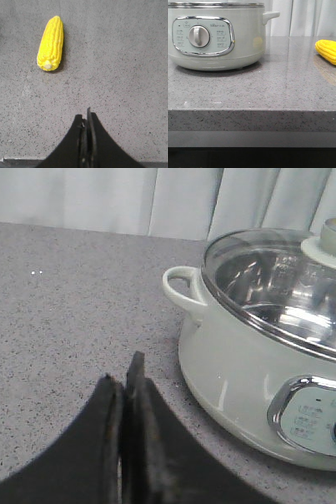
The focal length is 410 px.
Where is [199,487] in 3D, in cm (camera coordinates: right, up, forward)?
(0.5, -2.2, 6.3)

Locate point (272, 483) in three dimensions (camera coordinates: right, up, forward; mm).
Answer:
(89, -127, 375)

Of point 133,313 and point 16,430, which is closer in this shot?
point 16,430

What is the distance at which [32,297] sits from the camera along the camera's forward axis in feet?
1.784

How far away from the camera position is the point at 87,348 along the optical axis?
18.85 inches

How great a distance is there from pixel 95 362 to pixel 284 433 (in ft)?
0.710

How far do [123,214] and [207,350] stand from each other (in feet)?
1.459

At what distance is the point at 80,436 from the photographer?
8.0cm

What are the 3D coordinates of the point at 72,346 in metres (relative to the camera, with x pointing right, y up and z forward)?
(-0.113, -0.012, 0.477)

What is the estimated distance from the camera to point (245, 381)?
0.349 m

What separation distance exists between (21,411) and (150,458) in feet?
1.135

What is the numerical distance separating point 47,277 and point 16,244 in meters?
0.118

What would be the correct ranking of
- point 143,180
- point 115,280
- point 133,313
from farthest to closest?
point 143,180, point 115,280, point 133,313

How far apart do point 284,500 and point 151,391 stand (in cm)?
30.3

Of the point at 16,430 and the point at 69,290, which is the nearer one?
the point at 16,430

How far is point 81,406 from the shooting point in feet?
1.337

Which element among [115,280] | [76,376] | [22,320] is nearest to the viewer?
[76,376]

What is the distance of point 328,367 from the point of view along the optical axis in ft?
1.019

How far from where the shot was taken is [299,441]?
342 mm

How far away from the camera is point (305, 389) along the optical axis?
0.319 meters

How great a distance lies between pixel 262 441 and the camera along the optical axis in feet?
1.197

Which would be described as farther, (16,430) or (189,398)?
(189,398)

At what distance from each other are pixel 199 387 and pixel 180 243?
42.7cm
